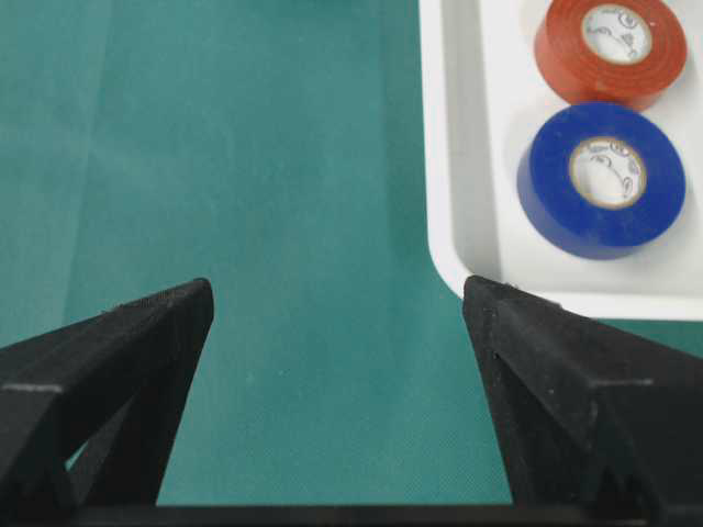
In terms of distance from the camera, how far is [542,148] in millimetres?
330

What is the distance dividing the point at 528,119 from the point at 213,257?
17.0 centimetres

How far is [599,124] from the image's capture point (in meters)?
0.336

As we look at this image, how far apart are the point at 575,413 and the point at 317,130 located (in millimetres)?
269

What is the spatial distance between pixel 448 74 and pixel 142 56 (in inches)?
5.90

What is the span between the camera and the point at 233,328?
0.308 m

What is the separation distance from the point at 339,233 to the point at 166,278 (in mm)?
80

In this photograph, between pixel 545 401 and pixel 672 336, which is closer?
pixel 545 401

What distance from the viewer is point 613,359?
0.099 meters

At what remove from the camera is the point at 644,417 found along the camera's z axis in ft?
0.268

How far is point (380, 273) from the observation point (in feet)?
1.061

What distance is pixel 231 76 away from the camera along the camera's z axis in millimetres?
351

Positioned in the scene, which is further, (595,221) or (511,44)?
(511,44)

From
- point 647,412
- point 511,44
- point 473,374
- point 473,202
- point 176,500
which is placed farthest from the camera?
point 511,44

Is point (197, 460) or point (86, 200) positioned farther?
point (86, 200)

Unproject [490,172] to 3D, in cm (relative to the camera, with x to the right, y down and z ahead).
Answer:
(6.9, -4.9, 34.5)

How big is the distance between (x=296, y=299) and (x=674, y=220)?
175 mm

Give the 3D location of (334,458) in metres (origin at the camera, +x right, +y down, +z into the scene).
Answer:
(-0.005, 0.075, 0.294)

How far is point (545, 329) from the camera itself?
0.114 metres

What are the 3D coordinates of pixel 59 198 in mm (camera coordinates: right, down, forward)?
(-129, -35, 321)

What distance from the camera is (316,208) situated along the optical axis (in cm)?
33.1

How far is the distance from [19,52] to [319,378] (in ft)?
0.705

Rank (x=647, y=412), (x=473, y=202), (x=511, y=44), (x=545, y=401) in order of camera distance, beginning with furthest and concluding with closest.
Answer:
(x=511, y=44) → (x=473, y=202) → (x=545, y=401) → (x=647, y=412)
